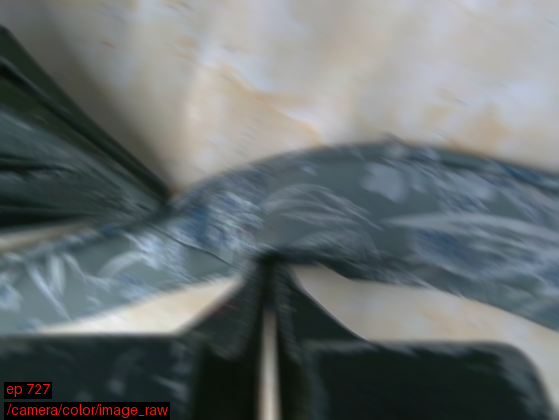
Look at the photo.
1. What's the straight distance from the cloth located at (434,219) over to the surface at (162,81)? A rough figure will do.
~11 centimeters.
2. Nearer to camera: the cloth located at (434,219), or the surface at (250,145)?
The cloth located at (434,219).
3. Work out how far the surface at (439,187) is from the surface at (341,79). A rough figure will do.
~5 centimeters.
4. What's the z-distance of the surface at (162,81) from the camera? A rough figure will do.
~15 centimeters.
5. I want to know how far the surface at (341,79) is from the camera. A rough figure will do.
~13 centimeters.
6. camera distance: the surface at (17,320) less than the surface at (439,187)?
Nope.
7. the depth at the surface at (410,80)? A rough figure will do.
~12 centimeters.
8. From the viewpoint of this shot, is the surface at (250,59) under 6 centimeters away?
Nope.
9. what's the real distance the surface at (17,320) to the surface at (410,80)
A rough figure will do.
~20 centimeters.
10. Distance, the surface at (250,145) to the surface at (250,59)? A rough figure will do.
~3 centimeters.
